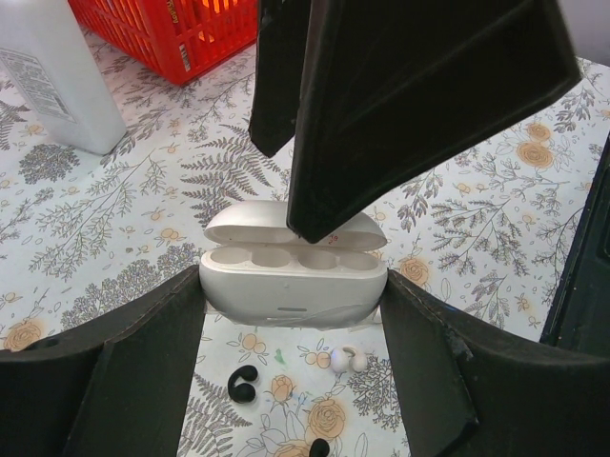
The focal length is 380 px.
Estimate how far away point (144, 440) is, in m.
0.09
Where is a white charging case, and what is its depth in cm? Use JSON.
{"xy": [265, 278], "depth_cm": 12.5}
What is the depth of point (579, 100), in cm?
47.4
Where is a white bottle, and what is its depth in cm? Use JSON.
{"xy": [45, 56], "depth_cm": 30.5}
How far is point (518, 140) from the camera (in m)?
0.43
